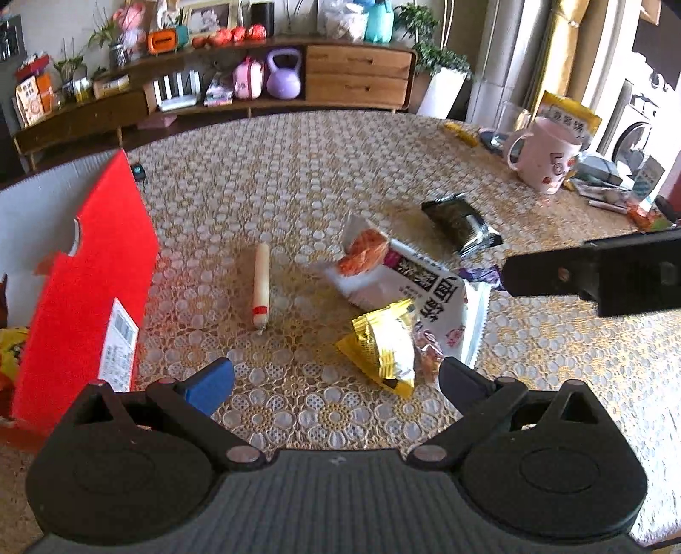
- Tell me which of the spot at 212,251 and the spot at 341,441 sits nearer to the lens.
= spot at 341,441
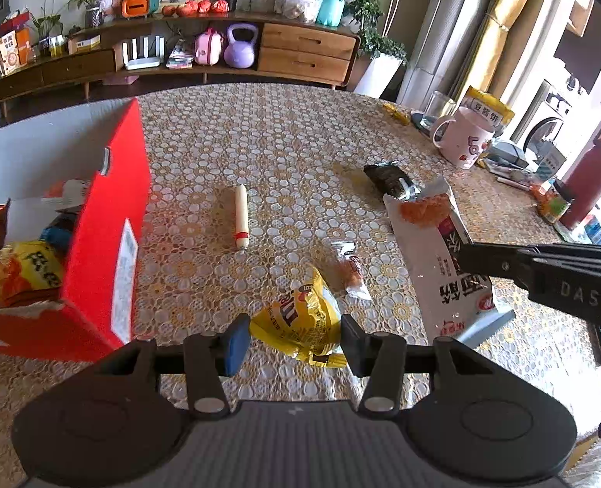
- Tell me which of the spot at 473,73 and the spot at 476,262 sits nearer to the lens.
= spot at 476,262
